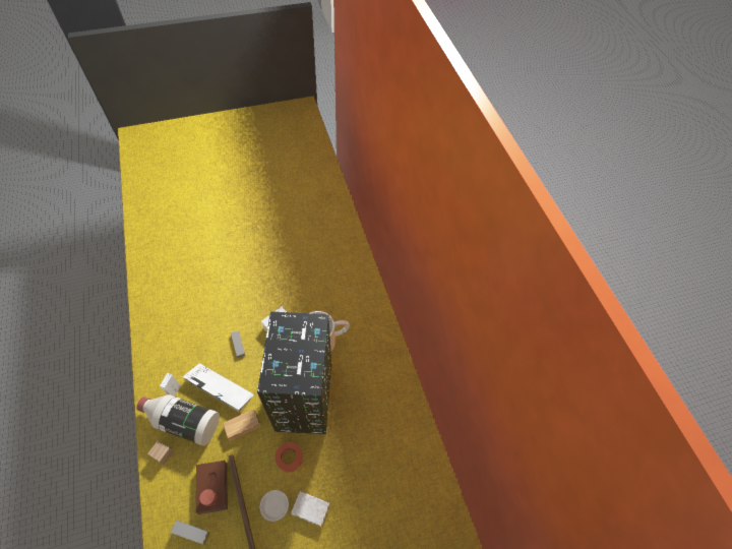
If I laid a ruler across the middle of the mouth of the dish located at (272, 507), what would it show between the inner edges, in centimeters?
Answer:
5.1
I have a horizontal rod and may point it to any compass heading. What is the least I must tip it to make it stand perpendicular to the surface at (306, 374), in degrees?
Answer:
90
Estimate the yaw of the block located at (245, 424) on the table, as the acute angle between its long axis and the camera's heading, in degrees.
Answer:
60
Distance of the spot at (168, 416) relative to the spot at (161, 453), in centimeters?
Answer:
7.5
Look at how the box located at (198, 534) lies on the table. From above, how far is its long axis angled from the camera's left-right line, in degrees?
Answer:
17
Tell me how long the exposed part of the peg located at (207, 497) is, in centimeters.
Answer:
2.0
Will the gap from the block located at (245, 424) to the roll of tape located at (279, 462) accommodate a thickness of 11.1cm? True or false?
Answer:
false
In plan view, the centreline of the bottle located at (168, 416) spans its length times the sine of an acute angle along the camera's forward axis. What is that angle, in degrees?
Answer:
19
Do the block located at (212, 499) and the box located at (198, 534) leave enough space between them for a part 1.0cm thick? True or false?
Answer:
true
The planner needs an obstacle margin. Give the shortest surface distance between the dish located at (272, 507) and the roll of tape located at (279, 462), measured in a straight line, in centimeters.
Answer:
3.7
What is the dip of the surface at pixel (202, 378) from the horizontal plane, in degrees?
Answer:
28
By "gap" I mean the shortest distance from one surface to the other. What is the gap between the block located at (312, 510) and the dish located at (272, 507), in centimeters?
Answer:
1.0
